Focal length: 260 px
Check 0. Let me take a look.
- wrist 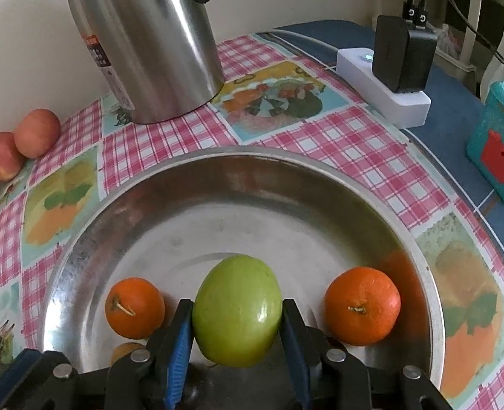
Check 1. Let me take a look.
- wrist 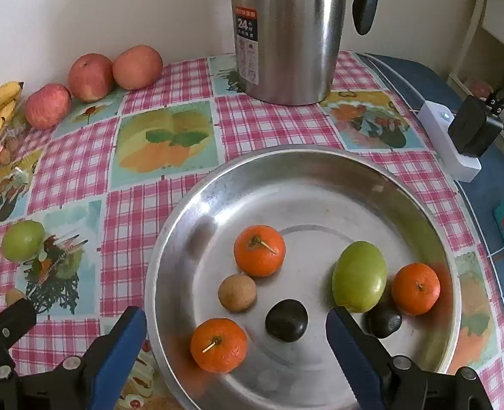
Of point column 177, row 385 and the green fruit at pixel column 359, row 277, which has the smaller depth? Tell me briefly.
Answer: Point column 177, row 385 is nearer the lens.
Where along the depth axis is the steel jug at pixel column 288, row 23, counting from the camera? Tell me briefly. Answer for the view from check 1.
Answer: 0.214 m, roughly.
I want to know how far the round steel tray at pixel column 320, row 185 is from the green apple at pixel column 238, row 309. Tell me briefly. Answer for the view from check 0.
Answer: They're about 0.087 m apart.
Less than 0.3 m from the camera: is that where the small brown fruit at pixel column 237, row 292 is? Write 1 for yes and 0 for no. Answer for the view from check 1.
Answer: 1
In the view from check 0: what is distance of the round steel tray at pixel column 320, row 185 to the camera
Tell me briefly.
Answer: That's 0.150 m.
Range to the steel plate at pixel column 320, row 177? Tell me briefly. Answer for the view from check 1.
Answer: 0.223 m, roughly.
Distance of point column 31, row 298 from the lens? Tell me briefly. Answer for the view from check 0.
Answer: It's 0.160 m away.
